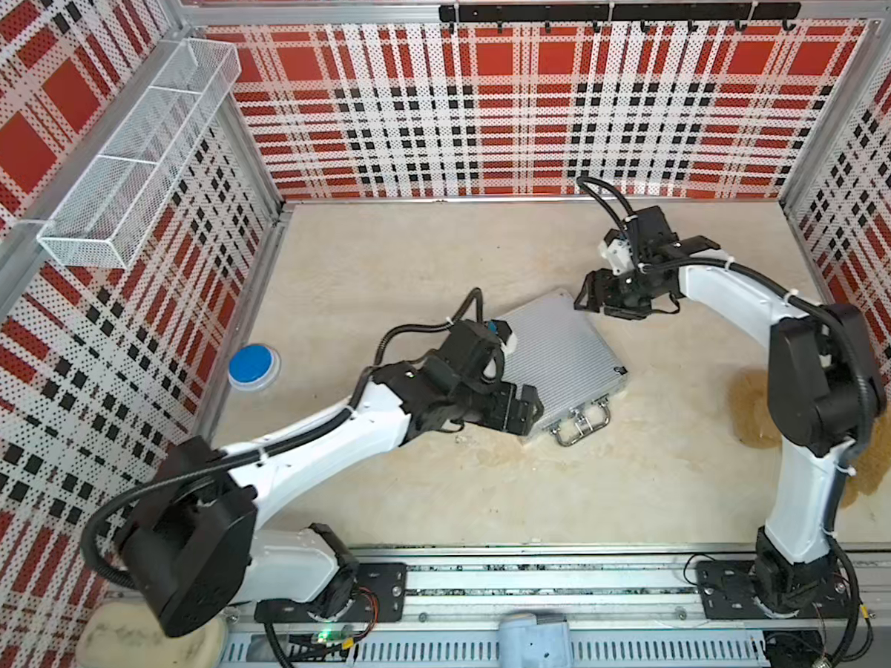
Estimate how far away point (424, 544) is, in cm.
80.2
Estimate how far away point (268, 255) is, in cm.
116.9
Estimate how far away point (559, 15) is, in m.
0.899
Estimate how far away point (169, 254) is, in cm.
89.9
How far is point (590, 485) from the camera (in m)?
0.844
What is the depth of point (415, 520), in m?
0.813
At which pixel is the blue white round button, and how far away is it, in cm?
(251, 370), 94.3 cm
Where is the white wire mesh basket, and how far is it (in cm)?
(103, 222), 69.1 cm
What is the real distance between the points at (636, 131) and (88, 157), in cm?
94.2
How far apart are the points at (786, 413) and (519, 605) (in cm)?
45.7
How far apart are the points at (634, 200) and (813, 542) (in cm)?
81.5
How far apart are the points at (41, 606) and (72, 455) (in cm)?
17.0
